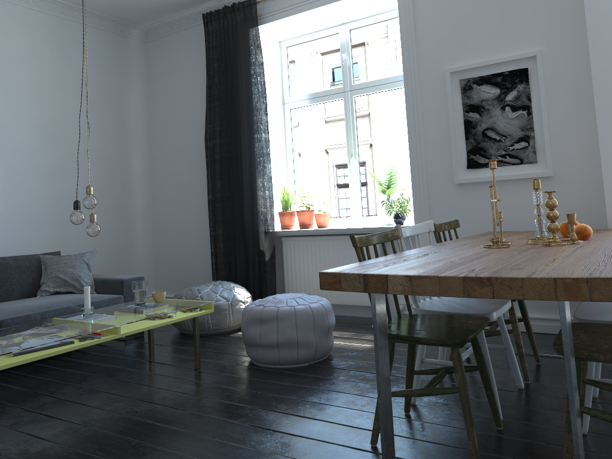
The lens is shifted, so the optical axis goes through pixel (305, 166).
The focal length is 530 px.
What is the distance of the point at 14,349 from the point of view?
814cm

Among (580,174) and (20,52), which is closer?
(580,174)

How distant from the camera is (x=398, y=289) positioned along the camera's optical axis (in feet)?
5.45

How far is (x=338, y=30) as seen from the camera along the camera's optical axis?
17.1 ft

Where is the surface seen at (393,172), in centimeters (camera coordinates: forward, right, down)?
(483, 80, 5)

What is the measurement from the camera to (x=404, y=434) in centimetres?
215

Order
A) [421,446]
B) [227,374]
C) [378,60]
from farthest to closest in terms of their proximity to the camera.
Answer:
[378,60]
[227,374]
[421,446]

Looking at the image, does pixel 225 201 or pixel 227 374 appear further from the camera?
pixel 225 201

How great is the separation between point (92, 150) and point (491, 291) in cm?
474

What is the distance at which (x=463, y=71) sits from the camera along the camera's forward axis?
13.2ft

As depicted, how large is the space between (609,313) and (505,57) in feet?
7.13

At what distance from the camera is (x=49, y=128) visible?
16.4 feet

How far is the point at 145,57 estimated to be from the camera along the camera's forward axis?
6050mm

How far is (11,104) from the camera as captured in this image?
472 cm

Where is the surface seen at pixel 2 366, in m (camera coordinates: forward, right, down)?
(2.24, -1.29, 0.85)

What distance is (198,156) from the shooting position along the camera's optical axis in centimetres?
554

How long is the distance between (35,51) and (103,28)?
845mm

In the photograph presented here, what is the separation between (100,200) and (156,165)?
0.77 meters

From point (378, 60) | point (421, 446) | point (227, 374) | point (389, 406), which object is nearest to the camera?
point (389, 406)

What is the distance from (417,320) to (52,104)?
13.9 ft

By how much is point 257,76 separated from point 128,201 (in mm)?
2029

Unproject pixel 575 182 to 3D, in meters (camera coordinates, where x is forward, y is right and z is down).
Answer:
(3.57, 1.82, 0.11)

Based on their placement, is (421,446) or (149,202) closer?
(421,446)
